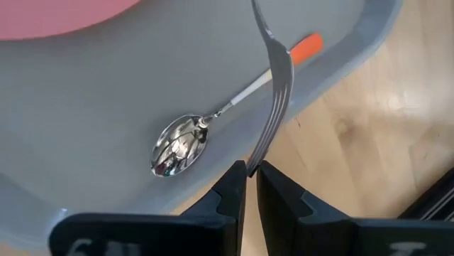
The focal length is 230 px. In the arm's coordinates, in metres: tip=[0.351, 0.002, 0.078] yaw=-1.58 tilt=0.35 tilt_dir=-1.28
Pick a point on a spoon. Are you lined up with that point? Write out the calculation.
Spoon: pixel (181, 146)
Spot straight below the gripper: (209, 131)
Error right in the picture ≈ -0.023 m
Error up in the picture ≈ -0.008 m
Picture right, in the arm's axes = (cos(yaw), sin(yaw)) = (cos(-1.58), sin(-1.58)) = (-0.009, -1.000)
Picture up, in the arm's axes = (-sin(yaw), cos(yaw)) = (1.000, -0.009)
Move = error right * picture right + error up * picture up = -0.023 * (-0.009, -1.000) + (-0.008) * (1.000, -0.009) = (-0.008, 0.023) m
Goal = tip + move = (0.351, 0.002) + (-0.008, 0.023) = (0.343, 0.025) m
Length of the move = sqrt((-0.008)^2 + 0.023^2) = 0.024 m
Lined up (within 0.02 m)? 0.024 >= 0.02, so no
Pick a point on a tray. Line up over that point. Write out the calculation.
Tray: pixel (85, 107)
Spot straight below the gripper: (209, 131)
Error right in the picture ≈ -0.083 m
Error up in the picture ≈ 0.024 m
Picture right, in the arm's axes = (cos(yaw), sin(yaw)) = (cos(-1.58), sin(-1.58)) = (-0.009, -1.000)
Picture up, in the arm's axes = (-sin(yaw), cos(yaw)) = (1.000, -0.009)
Move = error right * picture right + error up * picture up = -0.083 * (-0.009, -1.000) + 0.024 * (1.000, -0.009) = (0.025, 0.083) m
Goal = tip + move = (0.351, 0.002) + (0.025, 0.083) = (0.376, 0.085) m
Length of the move = sqrt(0.025^2 + 0.083^2) = 0.087 m
Lined up to begin with (within 0.02 m)? 0.087 >= 0.02, so no
